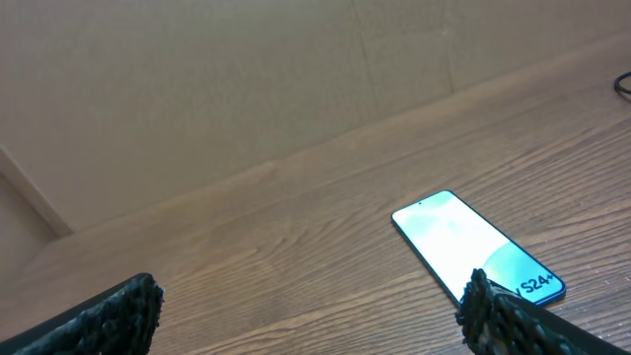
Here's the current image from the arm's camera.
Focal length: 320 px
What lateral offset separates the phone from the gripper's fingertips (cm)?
Right 13.3 cm.
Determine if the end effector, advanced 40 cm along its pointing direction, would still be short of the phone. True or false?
False.
